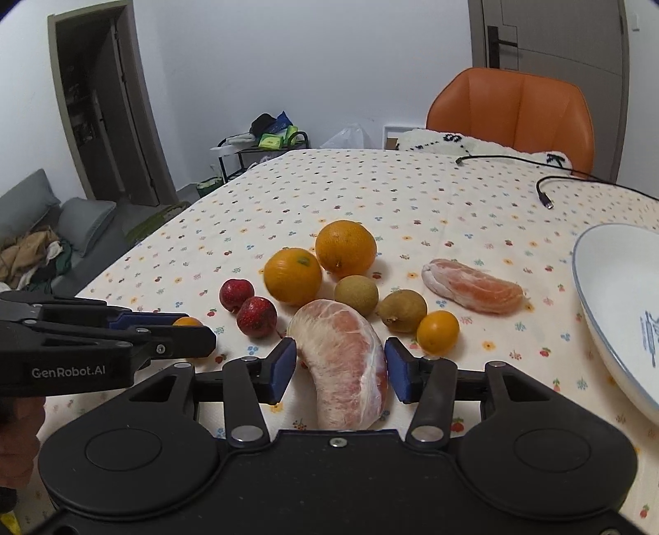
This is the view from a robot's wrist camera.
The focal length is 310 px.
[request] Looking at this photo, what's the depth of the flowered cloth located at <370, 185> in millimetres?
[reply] 366 millimeters
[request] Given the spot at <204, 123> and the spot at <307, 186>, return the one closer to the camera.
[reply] the spot at <307, 186>
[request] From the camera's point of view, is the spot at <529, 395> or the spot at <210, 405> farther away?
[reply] the spot at <210, 405>
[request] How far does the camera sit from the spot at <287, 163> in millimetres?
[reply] 485 millimeters
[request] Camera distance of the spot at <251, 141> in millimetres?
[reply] 1826 millimeters
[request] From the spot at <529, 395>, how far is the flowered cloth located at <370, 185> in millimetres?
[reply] 329 millimeters
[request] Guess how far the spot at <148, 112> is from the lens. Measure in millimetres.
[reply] 1988 millimeters
